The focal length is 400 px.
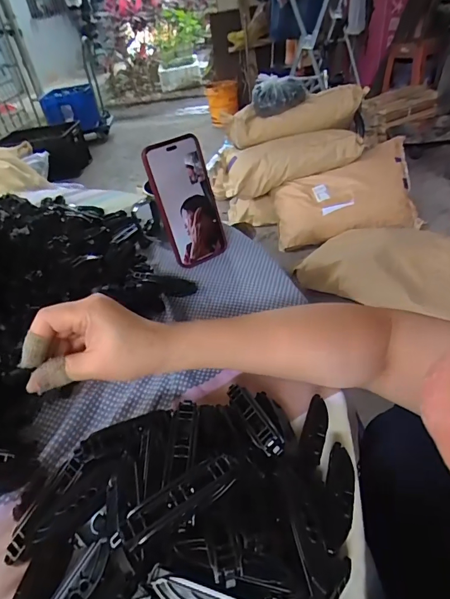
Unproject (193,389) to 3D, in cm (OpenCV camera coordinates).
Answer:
(-2.9, 8.3, 37.3)

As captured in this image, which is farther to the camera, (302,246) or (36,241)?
(302,246)

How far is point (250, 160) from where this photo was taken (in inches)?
78.84

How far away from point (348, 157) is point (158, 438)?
1.918m

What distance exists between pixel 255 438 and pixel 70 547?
15.0 cm

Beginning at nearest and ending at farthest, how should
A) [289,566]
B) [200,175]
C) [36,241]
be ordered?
[289,566] → [36,241] → [200,175]

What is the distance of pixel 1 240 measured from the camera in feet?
1.462

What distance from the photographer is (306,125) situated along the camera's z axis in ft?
6.778

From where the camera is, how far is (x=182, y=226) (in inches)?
20.67

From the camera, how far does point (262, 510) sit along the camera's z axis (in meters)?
0.254

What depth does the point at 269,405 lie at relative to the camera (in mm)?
333

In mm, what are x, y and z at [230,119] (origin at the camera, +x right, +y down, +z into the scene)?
(31, -956, 2127)

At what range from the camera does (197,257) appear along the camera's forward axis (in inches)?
21.38

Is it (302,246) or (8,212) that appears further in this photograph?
(302,246)

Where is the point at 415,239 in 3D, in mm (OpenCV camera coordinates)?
(829, -262, 1746)

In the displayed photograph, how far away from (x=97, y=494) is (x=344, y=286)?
1.468m

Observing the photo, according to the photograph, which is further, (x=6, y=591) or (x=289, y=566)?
(x=6, y=591)

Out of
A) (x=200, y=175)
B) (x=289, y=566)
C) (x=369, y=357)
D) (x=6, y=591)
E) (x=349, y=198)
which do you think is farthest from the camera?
(x=349, y=198)

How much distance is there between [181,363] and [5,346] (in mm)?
181

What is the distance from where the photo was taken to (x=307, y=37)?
7.742 ft

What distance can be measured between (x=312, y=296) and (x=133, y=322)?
1.385 m

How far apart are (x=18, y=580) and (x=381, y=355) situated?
0.320 meters

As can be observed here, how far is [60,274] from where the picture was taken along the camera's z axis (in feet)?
1.534
